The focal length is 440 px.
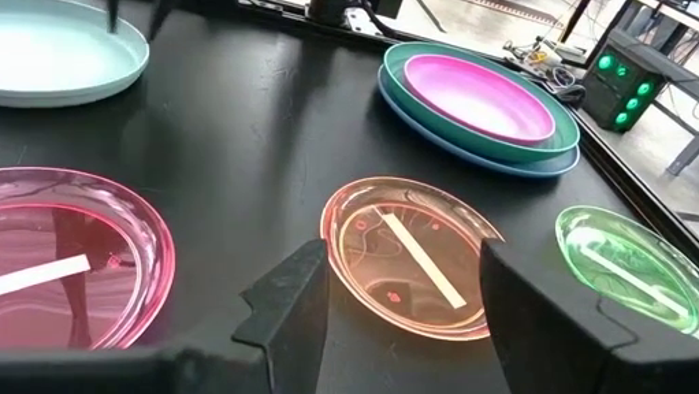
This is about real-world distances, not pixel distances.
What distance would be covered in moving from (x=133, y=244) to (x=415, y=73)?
38.4cm

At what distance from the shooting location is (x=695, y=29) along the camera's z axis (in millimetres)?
2723

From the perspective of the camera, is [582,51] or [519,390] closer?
[519,390]

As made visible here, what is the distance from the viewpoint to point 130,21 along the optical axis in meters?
0.499

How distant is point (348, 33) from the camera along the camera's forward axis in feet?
2.056

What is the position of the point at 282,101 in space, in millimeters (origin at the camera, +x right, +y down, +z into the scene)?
(-68, -97, 455)

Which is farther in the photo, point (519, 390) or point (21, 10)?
point (21, 10)

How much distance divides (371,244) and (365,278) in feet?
0.113

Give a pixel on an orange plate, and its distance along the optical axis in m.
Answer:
(413, 256), 0.334 m

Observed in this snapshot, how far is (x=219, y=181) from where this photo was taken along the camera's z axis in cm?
33.9

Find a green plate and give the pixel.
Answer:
[639, 271]

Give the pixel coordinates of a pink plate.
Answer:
(37, 259)

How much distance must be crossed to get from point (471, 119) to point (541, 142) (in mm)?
80

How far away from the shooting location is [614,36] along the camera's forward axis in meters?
3.357

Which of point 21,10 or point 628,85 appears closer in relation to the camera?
point 21,10

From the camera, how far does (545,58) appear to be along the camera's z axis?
3.796 metres

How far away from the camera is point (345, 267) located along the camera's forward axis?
0.996 ft

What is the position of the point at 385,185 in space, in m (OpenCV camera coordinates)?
(0.030, -0.010, 0.374)

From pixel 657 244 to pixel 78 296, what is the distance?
489 millimetres

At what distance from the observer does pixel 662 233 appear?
1.551 ft
